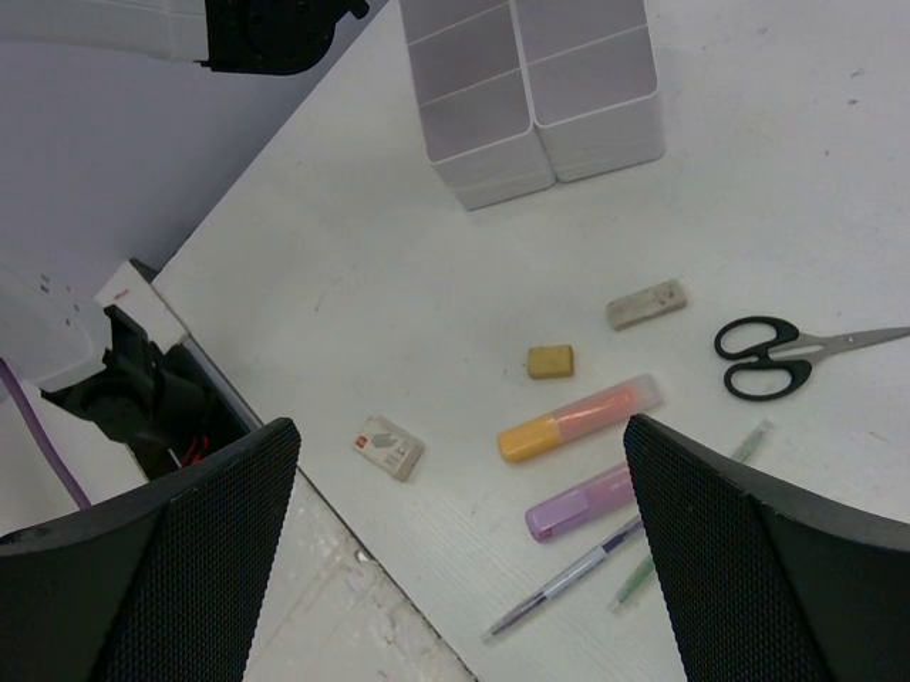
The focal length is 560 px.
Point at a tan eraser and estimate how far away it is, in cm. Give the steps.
Location: (550, 361)
Endpoints: (526, 363), (573, 360)
Span in pixels = sqrt((573 - 526)^2 + (363 - 360)^2) = 47 px
Actual span ≈ 3.5 cm
Distance from the camera = focal length * actual span / span in pixels = 560 * 3.5 / 47 = 41.7 cm
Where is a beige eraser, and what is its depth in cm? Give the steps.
Location: (647, 303)
Endpoints: (606, 318), (684, 291)
Span in pixels = sqrt((684 - 606)^2 + (318 - 291)^2) = 83 px
Actual span ≈ 5.7 cm
Distance from the camera = focal length * actual span / span in pixels = 560 * 5.7 / 83 = 38.5 cm
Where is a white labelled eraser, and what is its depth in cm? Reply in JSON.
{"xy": [387, 446], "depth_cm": 44.0}
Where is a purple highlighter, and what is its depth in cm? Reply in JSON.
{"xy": [580, 500], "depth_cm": 36.6}
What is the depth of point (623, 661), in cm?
33.2
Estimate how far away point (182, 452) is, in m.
0.531
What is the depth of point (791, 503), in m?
0.084
